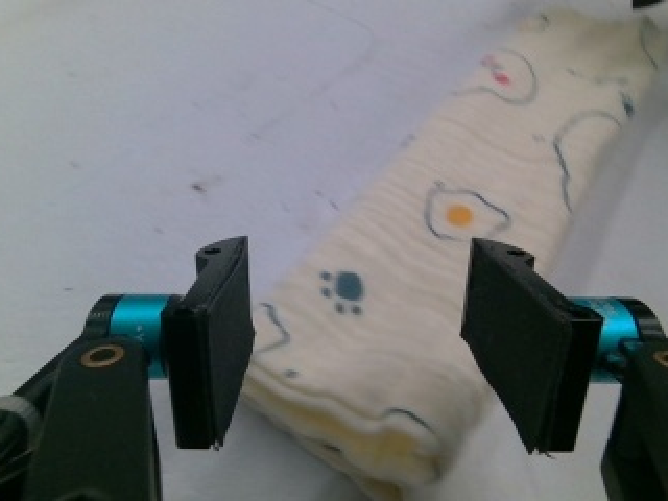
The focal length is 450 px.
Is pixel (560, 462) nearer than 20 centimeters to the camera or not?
Yes.

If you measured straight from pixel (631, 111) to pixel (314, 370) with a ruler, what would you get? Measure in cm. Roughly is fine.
roughly 21 centimeters

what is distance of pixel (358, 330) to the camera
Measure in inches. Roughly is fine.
Around 6 inches.

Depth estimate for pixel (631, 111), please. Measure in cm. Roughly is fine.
It's about 23 centimeters away.

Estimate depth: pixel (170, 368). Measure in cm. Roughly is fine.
Maybe 7 centimeters.

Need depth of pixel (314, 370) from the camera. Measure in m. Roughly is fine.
Pixel (314, 370) sits about 0.13 meters away.

